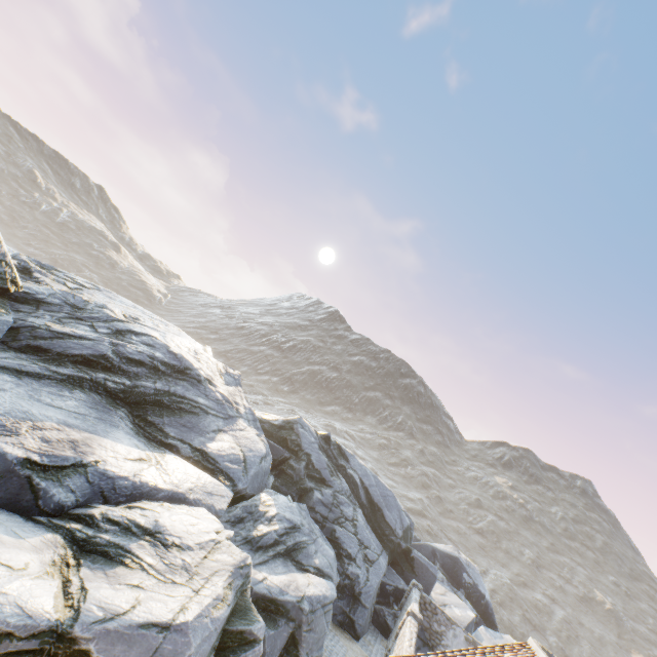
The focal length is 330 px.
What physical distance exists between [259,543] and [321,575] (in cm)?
329

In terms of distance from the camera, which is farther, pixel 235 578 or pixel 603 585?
pixel 603 585

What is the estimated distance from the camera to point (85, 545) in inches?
300

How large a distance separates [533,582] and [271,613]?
61.9 metres

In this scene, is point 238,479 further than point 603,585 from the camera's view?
No

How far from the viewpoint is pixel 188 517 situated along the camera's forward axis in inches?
380

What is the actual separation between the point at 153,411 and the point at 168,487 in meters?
4.75

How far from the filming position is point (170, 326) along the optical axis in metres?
20.9

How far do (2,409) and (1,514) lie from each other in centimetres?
296

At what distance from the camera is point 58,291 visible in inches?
617

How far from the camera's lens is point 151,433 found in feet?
44.5

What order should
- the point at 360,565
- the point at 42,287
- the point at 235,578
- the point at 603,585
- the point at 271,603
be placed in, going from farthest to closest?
the point at 603,585, the point at 360,565, the point at 42,287, the point at 271,603, the point at 235,578

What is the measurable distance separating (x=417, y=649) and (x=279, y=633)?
1217 cm

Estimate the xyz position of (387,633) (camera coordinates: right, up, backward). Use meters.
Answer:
(3.42, -17.68, -19.02)

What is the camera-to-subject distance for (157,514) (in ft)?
29.9

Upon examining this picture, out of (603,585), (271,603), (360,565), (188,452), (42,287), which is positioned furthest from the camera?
(603,585)

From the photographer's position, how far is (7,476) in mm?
7859

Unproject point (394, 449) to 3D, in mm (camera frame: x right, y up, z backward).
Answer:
(15546, -28319, -77125)

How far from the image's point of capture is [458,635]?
18.9m

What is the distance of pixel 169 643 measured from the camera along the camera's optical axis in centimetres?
610

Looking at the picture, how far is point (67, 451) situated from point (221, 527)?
483cm

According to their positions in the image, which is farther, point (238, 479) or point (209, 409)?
point (209, 409)

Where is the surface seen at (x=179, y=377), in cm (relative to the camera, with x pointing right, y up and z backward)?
(-757, -247, -1666)
